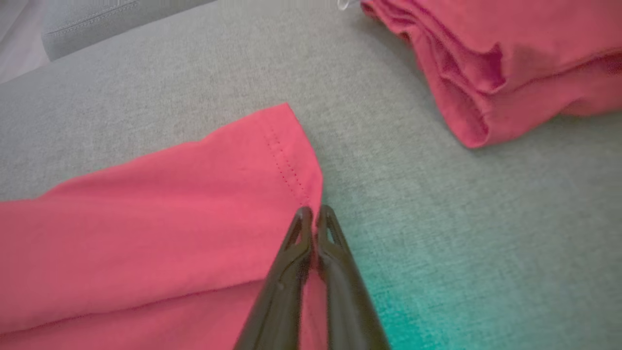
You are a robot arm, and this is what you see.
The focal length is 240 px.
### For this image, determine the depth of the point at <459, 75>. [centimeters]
Around 11.1 cm

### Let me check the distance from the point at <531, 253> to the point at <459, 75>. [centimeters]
Around 8.6 cm

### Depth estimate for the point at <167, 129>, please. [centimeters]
Around 14.3 cm

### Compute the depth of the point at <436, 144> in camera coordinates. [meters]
Around 0.122 m

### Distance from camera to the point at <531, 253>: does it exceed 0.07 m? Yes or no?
Yes

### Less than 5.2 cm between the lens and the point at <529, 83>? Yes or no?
No

